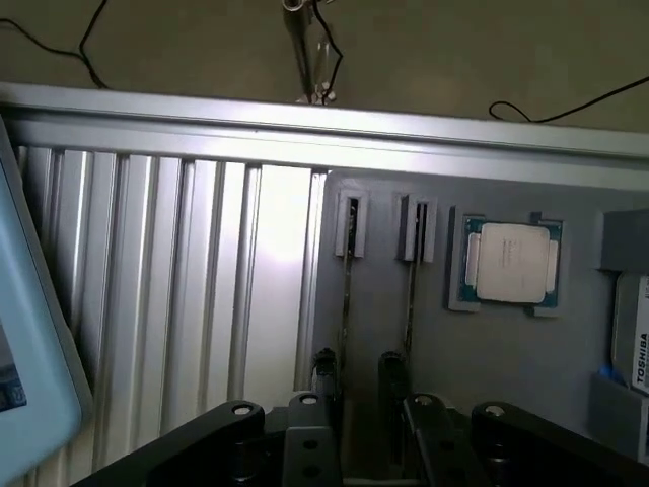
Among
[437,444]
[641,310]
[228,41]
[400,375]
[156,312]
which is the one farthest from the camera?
[228,41]

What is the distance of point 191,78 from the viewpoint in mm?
1068

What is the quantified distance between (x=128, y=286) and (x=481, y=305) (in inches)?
8.17

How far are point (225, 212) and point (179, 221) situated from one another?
0.094ft

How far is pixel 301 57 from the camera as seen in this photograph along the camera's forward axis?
517mm

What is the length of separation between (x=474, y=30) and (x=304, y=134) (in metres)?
1.071

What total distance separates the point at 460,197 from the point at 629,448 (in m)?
0.151

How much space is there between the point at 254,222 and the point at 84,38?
1.167 metres

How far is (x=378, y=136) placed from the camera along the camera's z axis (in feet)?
0.775

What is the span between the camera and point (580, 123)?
1072 millimetres

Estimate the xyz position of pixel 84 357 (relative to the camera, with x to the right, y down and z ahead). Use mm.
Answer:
(-144, 66, 238)

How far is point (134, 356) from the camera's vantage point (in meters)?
0.238

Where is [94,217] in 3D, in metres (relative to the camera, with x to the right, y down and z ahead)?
(-0.137, -0.018, 0.238)

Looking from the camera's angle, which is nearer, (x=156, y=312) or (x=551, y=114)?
(x=156, y=312)

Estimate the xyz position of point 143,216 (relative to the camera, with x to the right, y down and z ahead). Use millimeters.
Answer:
(-108, -19, 238)

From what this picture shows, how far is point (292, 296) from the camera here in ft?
0.778

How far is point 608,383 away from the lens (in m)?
0.212

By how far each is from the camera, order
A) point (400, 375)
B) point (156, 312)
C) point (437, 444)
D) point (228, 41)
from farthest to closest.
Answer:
point (228, 41), point (156, 312), point (400, 375), point (437, 444)

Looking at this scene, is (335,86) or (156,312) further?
(335,86)

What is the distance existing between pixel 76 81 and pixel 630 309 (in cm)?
129.4

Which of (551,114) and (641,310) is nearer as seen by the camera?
(641,310)

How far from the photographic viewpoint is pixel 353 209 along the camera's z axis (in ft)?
0.687

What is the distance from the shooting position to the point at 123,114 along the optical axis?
236 millimetres
